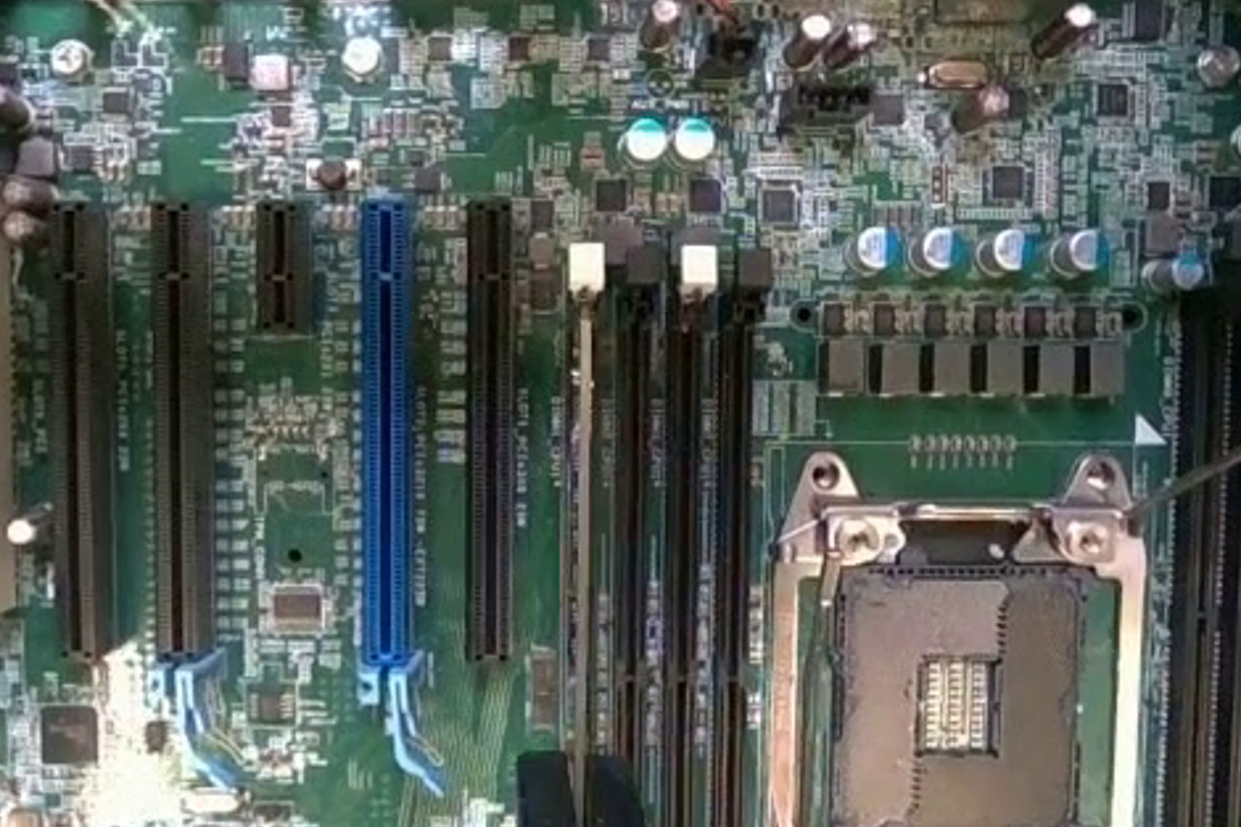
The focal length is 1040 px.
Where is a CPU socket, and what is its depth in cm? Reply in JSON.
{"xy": [959, 696], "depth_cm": 21.0}
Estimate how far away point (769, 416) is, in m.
0.209
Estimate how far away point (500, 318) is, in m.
0.199
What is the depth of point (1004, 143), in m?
0.206
